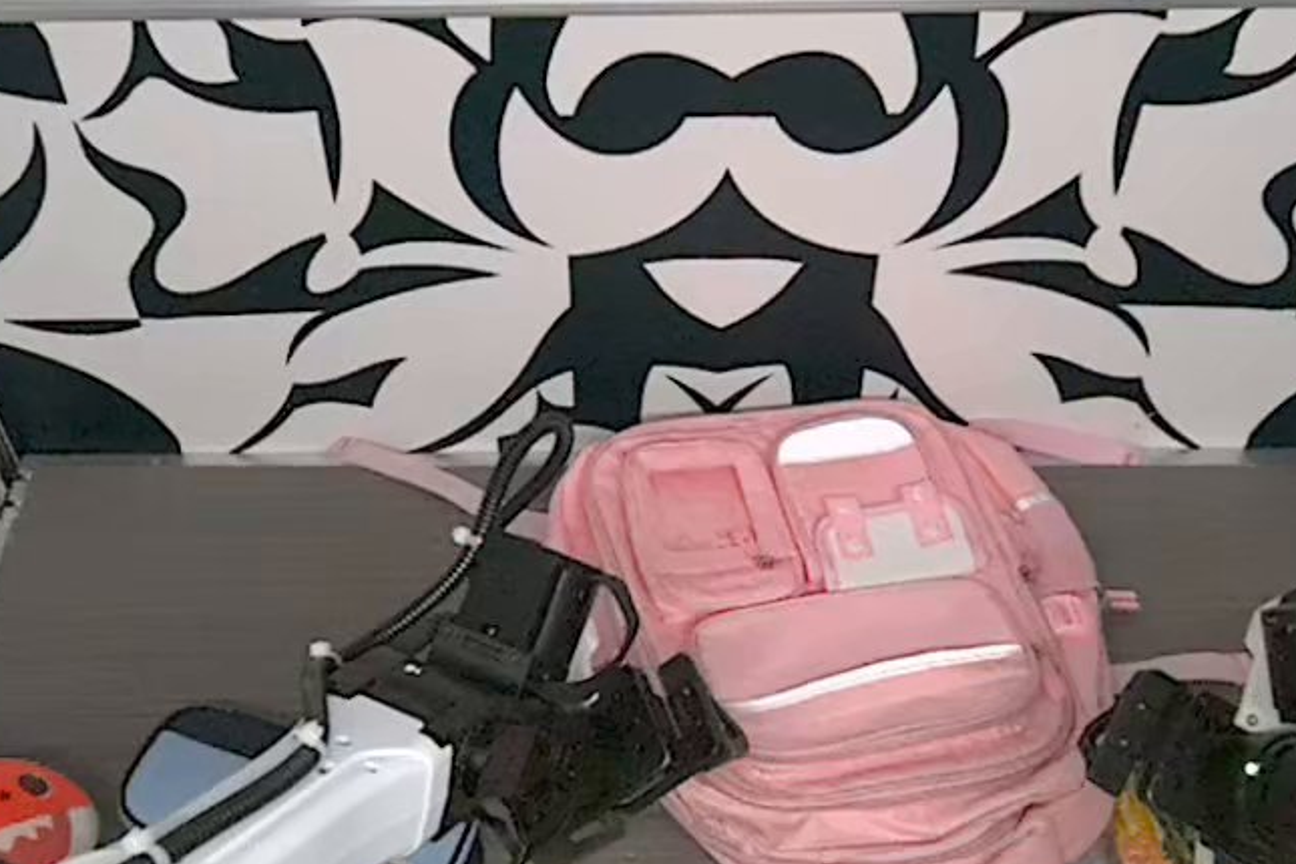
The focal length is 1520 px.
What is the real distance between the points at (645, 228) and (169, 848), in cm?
72.1
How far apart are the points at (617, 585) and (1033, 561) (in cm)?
46.5
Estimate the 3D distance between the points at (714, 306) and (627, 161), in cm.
14.4
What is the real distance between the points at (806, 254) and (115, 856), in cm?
77.9
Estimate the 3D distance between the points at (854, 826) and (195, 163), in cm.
64.9
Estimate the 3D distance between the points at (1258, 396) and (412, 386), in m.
0.698
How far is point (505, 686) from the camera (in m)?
0.721
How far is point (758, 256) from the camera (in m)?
1.150
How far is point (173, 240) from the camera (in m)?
1.128
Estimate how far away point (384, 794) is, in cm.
61.8
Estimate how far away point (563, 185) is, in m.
1.101
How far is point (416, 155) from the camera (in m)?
1.071
